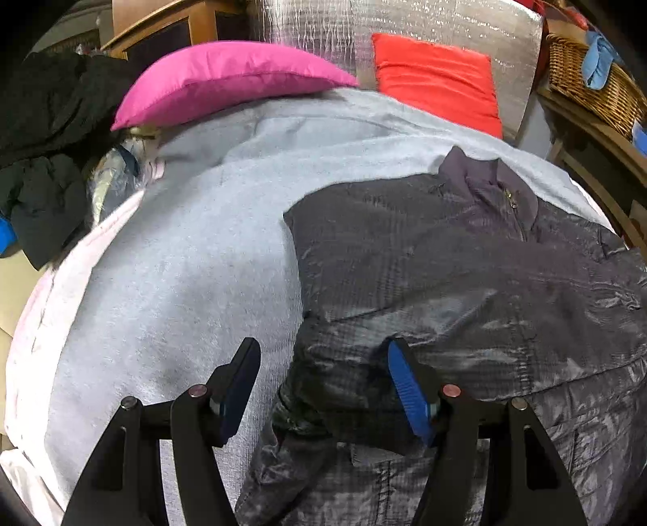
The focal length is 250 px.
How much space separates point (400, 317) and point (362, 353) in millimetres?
29

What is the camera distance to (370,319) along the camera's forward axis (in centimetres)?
13.2

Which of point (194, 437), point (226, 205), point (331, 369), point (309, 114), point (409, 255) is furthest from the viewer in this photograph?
point (309, 114)

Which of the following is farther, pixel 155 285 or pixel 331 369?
pixel 155 285

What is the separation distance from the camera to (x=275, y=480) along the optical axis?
9.7cm

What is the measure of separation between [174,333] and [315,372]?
0.125 metres

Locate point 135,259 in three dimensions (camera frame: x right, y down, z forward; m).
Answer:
(-0.223, -0.023, 0.234)

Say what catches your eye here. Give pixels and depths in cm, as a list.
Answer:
- pale blue blanket (182, 263): 21.7 cm
- dark quilted jacket (465, 291): 13.5 cm
- pink pillow (227, 81): 26.7 cm

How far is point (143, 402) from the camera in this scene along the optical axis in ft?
0.439

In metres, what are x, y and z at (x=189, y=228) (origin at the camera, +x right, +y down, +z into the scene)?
(-0.154, -0.058, 0.254)

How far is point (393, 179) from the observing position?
0.272 meters

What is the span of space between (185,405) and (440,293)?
0.140 m

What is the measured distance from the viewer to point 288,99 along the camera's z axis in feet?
1.172

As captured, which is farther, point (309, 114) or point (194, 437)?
point (309, 114)

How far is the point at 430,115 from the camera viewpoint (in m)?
0.432

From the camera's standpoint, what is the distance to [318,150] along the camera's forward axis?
351 mm

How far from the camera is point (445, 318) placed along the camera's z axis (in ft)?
0.420

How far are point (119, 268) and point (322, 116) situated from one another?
389mm
